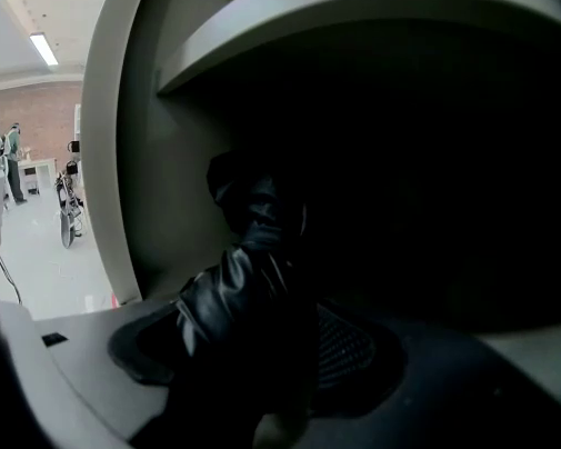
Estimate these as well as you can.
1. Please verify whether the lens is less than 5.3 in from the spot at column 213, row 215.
No
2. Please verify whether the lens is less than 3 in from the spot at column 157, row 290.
No
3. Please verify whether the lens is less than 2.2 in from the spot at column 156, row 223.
No
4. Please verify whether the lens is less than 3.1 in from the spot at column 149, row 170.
No
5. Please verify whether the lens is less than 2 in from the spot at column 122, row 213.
No
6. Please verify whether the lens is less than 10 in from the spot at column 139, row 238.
Yes
